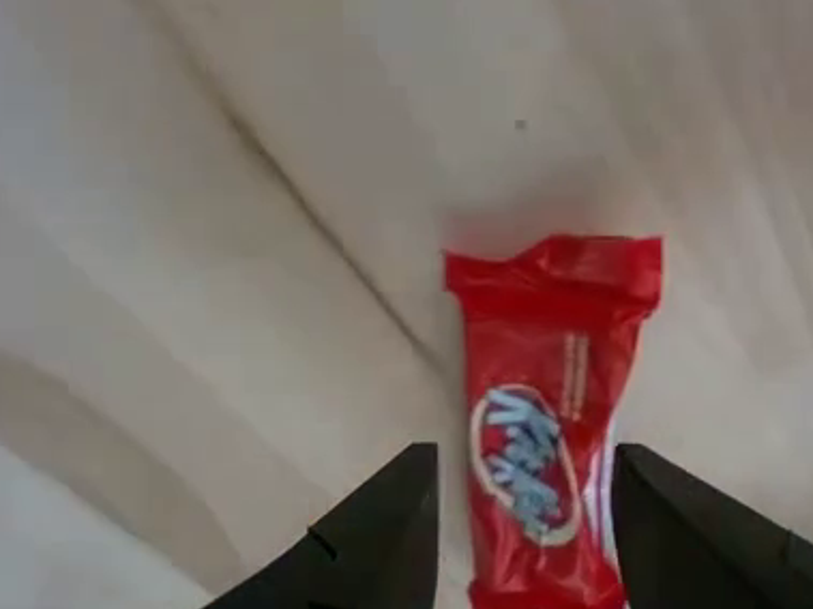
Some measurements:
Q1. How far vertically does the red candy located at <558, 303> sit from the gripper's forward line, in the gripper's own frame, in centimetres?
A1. 2.3 up

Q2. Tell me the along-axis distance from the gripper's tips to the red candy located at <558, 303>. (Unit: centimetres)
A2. 2.1

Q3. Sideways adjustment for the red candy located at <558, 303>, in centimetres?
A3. 0.3 right

